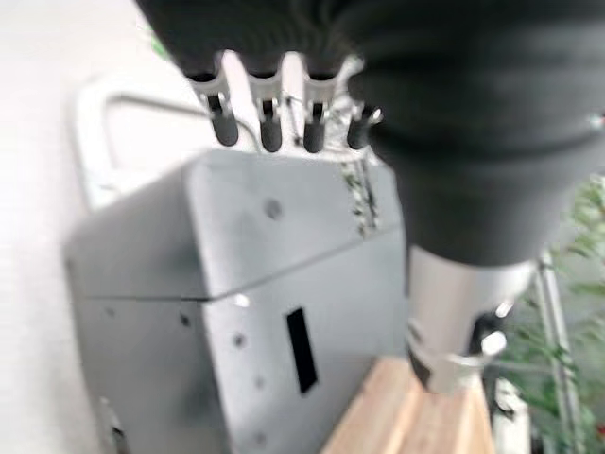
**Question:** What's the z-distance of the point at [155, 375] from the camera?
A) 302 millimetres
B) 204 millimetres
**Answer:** A

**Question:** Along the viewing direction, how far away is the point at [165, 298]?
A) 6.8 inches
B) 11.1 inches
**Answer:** B

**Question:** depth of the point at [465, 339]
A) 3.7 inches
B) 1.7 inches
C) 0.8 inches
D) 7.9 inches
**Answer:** A

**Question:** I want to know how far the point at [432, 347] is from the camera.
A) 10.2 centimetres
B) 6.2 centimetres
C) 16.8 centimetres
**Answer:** A

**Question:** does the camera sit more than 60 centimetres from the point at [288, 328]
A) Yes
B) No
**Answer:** B

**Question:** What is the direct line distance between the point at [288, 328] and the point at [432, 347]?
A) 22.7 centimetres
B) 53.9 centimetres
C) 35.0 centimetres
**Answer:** A

